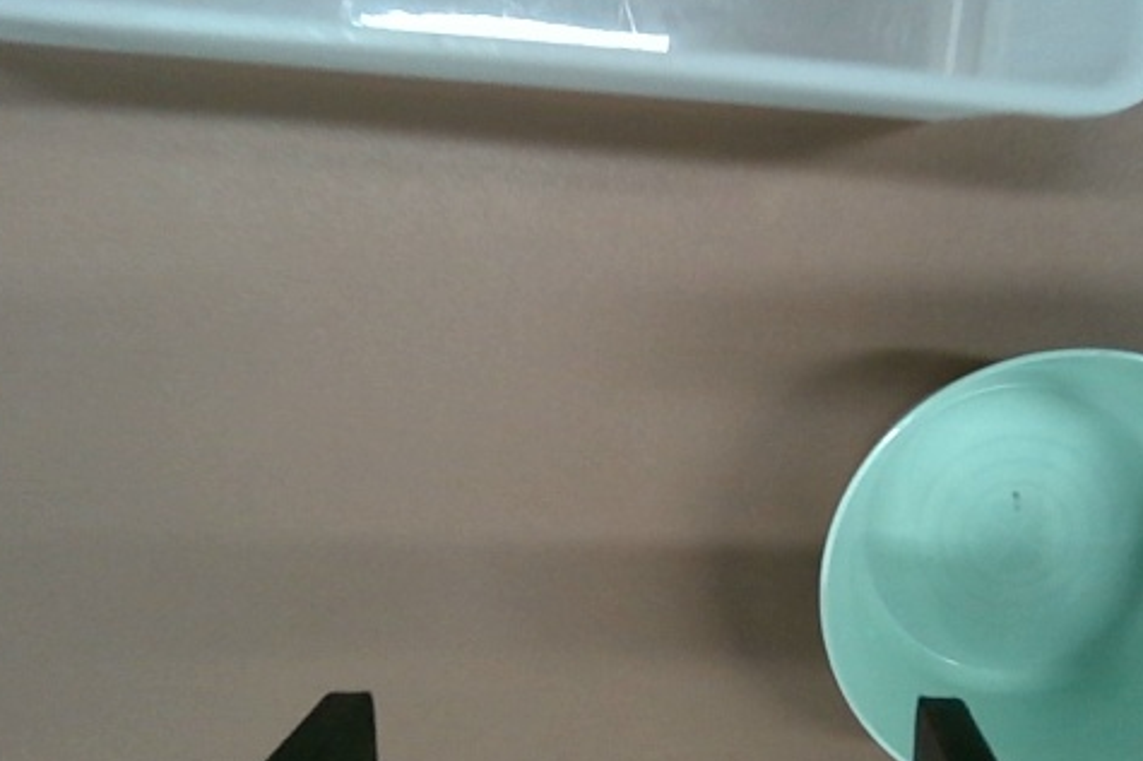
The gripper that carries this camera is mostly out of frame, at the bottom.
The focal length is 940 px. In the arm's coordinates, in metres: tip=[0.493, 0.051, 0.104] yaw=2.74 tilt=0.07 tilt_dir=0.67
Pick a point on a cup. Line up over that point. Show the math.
Cup: pixel (1076, 545)
Spot straight below the gripper: (680, 556)
Error right in the image ≈ 0.114 m
Error up in the image ≈ 0.002 m
Image right, in the arm's axes = (cos(yaw), sin(yaw)) = (cos(2.74), sin(2.74)) = (-0.920, 0.391)
Image up, in the arm's axes = (-sin(yaw), cos(yaw)) = (-0.391, -0.920)
Move = error right × image right + error up × image up = 0.114 × (-0.920, 0.391) + 0.002 × (-0.391, -0.920) = (-0.106, 0.043) m
New position = tip + move = (0.493, 0.051) + (-0.106, 0.043) = (0.387, 0.094) m
Distance to move = √((-0.106)² + 0.043²) = 0.114 m
Already lined up (within 0.02 m)? 0.114 ≥ 0.02, so no
